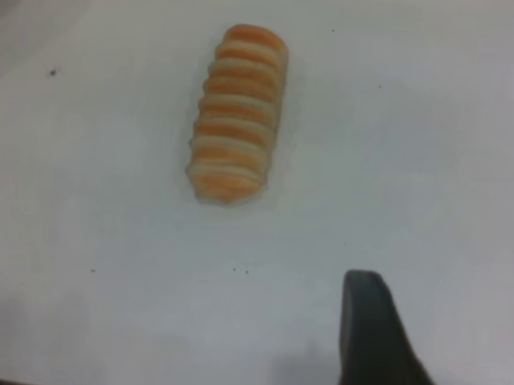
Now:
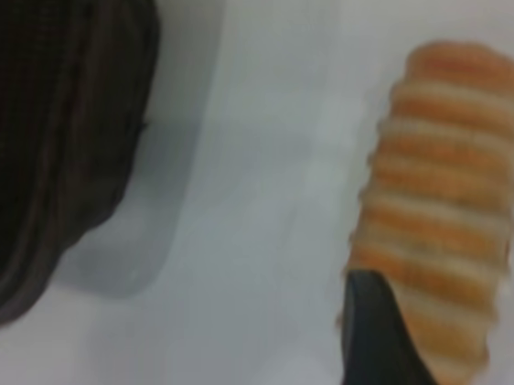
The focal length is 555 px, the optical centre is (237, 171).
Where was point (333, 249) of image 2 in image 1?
[182, 147]
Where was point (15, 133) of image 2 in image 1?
out of view
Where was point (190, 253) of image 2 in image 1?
[86, 157]
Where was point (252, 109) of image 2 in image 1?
[129, 68]
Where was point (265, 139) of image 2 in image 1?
[138, 86]
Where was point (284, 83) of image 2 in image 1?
[150, 54]
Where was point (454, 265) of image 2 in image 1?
[249, 127]
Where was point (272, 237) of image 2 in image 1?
[143, 143]
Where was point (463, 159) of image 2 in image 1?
[252, 77]
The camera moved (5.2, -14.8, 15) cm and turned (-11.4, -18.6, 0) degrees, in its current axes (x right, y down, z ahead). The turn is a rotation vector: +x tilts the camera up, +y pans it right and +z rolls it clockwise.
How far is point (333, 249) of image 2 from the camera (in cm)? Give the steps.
In image 1: (182, 147)
Lens distortion: small
With the camera's turn undone = (182, 147) rotated by (11.4, 18.6, 0) degrees = (366, 31)
Disparity in y = 31 - 249 = -218 px
Pixels from centre = 31 - 171 = -140 px
Depth = (focal length × move down - pixels from centre × move ahead) / disparity = (555 × (-14.8) - (-140) × 15) / (-218) = (-8214 - (-2100)) / (-218) = -6114 / (-218) = 28.0 cm
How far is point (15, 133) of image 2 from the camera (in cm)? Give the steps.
In image 1: out of view, so can't triangulate
Estimated depth ≈ 35.2 cm
